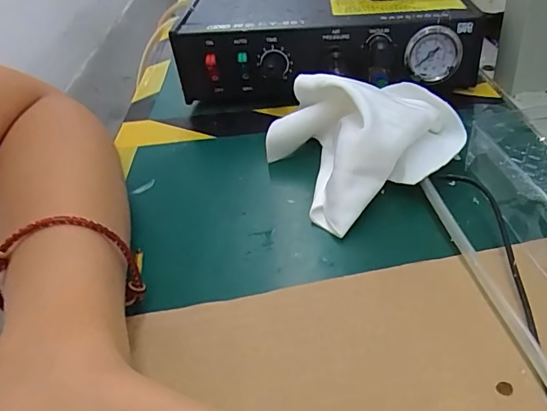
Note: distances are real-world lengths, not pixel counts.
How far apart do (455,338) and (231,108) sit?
0.857 feet

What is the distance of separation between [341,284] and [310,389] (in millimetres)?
54

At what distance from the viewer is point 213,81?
0.370 m

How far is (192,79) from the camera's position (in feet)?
1.204

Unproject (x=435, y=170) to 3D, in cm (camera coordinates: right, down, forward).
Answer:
(9.4, -2.0, 25.6)

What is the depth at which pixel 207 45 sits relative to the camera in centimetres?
35.4

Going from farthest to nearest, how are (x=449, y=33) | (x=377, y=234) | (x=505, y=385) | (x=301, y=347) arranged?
(x=449, y=33), (x=377, y=234), (x=301, y=347), (x=505, y=385)

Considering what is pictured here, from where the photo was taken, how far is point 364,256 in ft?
0.787

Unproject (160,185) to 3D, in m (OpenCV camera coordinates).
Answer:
(-0.072, -0.013, 0.317)

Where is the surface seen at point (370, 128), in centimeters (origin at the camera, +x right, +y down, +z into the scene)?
(5.3, -4.2, 24.4)

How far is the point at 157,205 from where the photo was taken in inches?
11.95

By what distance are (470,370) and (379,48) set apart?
0.233 meters

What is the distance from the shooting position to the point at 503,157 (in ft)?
0.905

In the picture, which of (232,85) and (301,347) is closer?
(301,347)

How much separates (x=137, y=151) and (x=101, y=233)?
0.154m

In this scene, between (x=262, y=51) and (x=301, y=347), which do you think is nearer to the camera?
(x=301, y=347)

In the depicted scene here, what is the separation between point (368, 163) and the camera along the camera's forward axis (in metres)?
0.245

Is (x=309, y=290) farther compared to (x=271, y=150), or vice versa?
(x=271, y=150)

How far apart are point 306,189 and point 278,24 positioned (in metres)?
0.141

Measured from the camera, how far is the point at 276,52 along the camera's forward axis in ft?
1.155

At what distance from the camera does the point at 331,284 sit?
0.727 ft

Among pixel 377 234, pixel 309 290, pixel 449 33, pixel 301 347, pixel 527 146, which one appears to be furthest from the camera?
pixel 449 33

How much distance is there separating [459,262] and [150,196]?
0.639 feet
